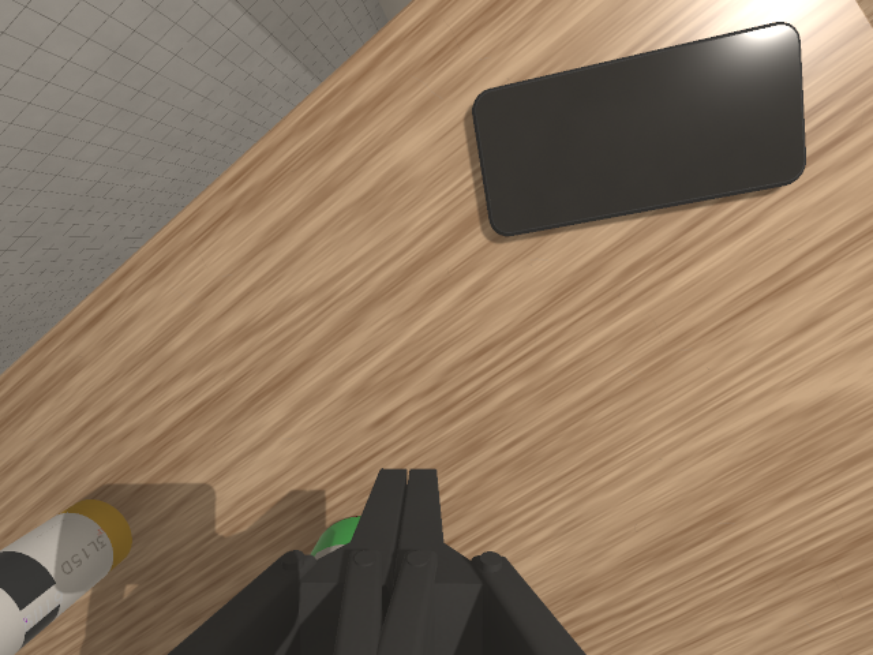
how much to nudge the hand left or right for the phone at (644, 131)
10.2 cm to the right

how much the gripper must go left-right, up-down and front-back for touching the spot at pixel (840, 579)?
22.2 cm to the right; 9.1 cm down; 8.9 cm forward

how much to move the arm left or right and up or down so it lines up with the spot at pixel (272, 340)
8.4 cm to the left; 3.2 cm up

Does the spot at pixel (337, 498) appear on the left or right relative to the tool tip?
left

